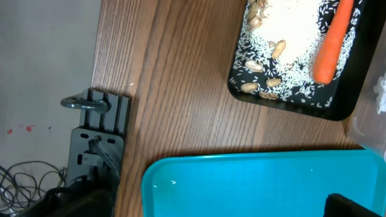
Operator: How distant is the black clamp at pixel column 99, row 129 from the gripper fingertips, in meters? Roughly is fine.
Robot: My estimate: 0.27 meters.
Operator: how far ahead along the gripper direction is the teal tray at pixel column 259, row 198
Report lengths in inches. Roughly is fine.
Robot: 8 inches in the pointing direction.
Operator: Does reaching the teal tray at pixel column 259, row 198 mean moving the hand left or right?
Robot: Right for the teal tray at pixel column 259, row 198.
